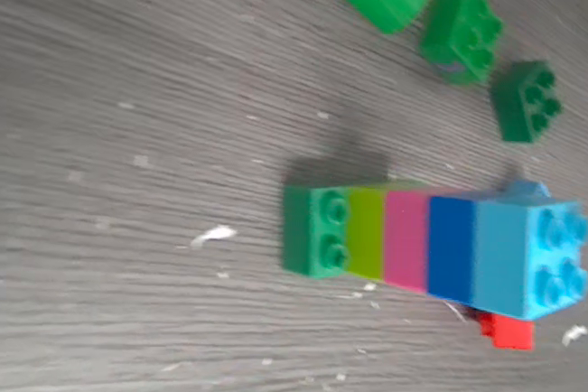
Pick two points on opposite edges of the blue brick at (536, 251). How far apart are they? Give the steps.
Actual size ≈ 3.4 cm
Opposite edges: (473, 250), (578, 252)
Size in pixels = √((578 − 473)² + (252 − 250)²) = 105 px
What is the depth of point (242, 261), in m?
0.22
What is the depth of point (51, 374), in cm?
17.9
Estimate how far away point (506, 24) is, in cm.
33.5
